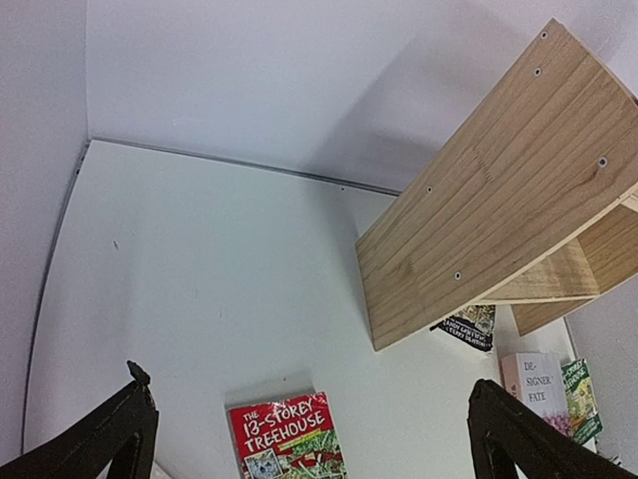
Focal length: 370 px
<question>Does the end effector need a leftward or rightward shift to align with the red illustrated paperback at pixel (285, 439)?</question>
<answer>Left</answer>
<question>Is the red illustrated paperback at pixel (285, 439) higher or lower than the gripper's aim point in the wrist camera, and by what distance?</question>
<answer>Down by 34.1 centimetres</answer>
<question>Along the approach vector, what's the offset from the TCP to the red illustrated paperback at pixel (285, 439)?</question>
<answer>18.8 centimetres</answer>
